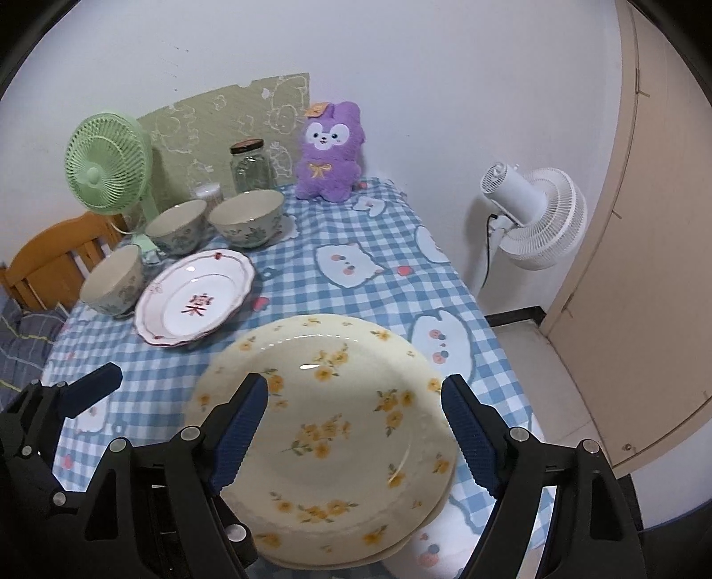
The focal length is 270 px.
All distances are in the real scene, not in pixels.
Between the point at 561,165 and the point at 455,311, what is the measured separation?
32.29 inches

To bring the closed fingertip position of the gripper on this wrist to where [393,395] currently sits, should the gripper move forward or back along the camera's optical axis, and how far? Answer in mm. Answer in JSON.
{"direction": "forward", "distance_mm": 85}

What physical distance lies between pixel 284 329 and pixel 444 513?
21.1 centimetres

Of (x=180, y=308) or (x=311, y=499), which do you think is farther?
(x=180, y=308)

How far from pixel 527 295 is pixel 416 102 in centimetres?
99.4

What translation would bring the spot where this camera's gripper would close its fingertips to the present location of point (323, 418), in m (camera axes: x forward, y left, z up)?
(0.083, 0.027, -0.056)

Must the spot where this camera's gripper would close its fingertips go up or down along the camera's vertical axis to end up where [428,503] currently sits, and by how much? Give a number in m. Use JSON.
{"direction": "down", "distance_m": 0.089}

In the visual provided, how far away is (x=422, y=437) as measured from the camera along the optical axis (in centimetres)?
18.1

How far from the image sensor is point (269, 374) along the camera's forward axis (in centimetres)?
22.8

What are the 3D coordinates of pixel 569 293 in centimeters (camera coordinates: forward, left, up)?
(95.5, -97.2, 5.8)

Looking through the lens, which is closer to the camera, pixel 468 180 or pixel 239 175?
pixel 239 175

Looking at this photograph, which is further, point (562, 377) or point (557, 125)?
point (562, 377)

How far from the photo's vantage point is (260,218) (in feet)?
1.159

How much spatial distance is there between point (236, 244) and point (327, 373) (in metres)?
0.264

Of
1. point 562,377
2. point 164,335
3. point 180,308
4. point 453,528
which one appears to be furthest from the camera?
point 562,377

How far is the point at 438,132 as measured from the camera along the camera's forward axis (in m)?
0.564

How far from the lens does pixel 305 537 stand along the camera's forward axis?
12.1 cm

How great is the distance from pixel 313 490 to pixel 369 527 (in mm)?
54

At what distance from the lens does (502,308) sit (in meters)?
1.144

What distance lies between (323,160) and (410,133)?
25.2 cm

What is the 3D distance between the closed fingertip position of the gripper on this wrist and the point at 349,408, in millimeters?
102

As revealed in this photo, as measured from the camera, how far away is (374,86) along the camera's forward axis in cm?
46.7

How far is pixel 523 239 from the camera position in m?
0.564

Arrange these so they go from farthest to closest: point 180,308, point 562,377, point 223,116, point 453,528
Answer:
point 562,377
point 223,116
point 180,308
point 453,528

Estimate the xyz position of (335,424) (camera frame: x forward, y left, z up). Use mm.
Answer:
(208, 15, -96)

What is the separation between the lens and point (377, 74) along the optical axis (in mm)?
446

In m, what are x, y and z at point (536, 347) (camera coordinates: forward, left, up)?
(1.122, -0.898, -0.204)
